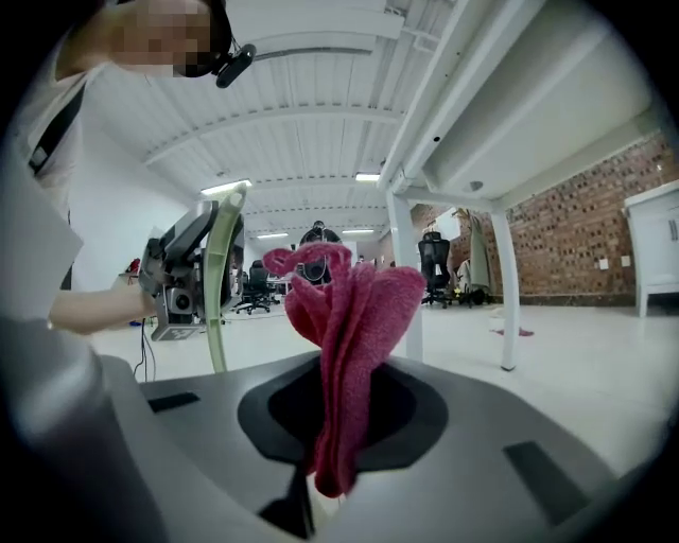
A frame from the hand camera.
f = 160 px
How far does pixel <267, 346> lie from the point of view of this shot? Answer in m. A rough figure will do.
1.16 metres.
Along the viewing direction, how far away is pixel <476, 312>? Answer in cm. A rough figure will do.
156 centimetres.
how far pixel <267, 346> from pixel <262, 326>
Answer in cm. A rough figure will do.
86 centimetres.
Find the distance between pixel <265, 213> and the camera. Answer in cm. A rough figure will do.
470 centimetres.
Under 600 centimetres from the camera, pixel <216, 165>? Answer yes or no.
Yes.
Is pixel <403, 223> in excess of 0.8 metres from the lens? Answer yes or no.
No.
